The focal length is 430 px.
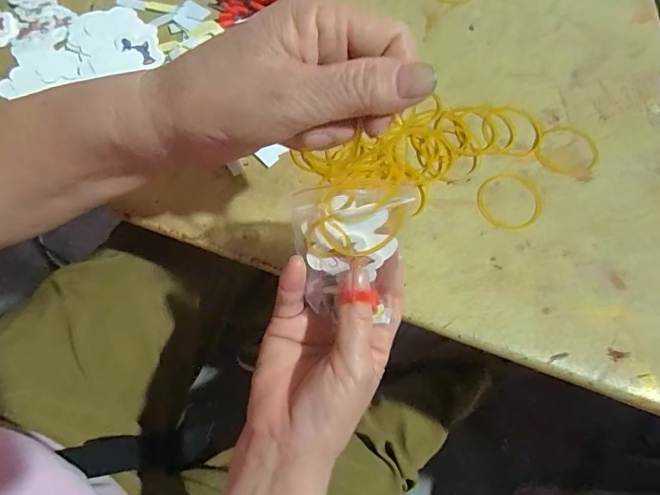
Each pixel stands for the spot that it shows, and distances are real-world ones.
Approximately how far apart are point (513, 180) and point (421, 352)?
36.0 cm

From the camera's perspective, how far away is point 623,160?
352 mm

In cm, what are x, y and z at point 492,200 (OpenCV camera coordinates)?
(12.7, -3.7, 33.8)

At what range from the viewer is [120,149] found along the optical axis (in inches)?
8.02

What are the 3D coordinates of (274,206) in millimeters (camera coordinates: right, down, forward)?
(-43, -31, 332)

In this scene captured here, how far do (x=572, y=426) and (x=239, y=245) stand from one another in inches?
33.74

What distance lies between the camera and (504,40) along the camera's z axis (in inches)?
15.80

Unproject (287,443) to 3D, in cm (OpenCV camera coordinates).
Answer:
(-2.4, 11.2, 24.6)

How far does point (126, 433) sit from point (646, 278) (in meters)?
0.46

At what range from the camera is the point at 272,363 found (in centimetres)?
26.7

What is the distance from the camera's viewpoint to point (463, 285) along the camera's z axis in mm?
312

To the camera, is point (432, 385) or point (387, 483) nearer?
point (387, 483)

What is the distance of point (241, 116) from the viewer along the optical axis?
0.585ft

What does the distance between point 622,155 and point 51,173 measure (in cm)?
40.6

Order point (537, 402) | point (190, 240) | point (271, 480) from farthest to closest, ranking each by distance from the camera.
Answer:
1. point (537, 402)
2. point (190, 240)
3. point (271, 480)

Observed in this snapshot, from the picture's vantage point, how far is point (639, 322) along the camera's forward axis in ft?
0.99

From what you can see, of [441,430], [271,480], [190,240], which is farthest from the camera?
[441,430]

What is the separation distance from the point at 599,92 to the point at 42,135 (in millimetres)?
422

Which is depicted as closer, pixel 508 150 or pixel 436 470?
pixel 508 150

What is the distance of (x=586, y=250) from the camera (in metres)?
0.32

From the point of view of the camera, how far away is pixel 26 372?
0.37 m

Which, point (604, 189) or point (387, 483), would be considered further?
point (387, 483)

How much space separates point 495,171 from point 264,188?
0.18m
